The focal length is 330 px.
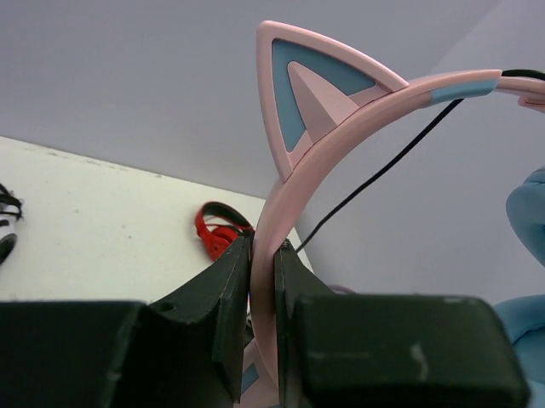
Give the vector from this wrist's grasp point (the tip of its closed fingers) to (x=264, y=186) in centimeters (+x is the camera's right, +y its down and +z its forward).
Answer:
(-2.6, -8.3, 86.9)

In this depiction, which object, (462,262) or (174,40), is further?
(462,262)

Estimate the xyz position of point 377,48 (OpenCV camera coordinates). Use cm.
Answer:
(24.0, -37.4, 76.9)

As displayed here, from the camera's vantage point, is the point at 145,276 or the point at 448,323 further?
the point at 145,276

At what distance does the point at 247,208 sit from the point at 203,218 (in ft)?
0.753

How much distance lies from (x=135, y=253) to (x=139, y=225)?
0.072 metres

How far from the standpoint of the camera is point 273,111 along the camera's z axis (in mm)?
114

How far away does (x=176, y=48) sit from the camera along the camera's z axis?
2.036 ft

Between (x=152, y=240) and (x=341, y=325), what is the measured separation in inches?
28.06

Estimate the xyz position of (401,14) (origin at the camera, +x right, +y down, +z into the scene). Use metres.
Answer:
(0.279, -0.426, 0.724)

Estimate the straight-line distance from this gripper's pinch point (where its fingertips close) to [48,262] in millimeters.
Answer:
536

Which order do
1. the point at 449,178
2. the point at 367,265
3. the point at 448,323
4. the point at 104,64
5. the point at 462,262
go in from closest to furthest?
the point at 448,323 → the point at 104,64 → the point at 462,262 → the point at 449,178 → the point at 367,265

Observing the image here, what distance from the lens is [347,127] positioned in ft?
0.359

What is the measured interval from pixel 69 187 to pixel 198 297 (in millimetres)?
690

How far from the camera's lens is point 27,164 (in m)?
0.625

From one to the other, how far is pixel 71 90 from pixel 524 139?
0.905m

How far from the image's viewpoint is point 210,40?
63.1 centimetres

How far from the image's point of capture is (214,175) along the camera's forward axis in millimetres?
908

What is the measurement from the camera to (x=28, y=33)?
20.69 inches

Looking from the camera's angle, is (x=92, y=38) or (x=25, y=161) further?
(x=25, y=161)

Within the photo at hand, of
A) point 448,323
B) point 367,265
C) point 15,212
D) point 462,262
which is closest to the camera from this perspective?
point 448,323

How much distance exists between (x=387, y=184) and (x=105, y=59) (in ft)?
2.357

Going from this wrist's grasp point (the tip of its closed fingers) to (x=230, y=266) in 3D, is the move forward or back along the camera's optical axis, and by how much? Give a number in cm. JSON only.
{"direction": "back", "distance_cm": 4.3}

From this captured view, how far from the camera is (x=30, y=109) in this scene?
2.009 feet

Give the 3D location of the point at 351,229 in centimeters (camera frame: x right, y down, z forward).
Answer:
(22.2, 6.3, 96.5)

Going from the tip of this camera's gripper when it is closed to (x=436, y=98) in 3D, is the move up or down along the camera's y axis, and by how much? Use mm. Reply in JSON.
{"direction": "up", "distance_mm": 52}

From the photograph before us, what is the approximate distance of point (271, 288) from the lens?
0.414 ft
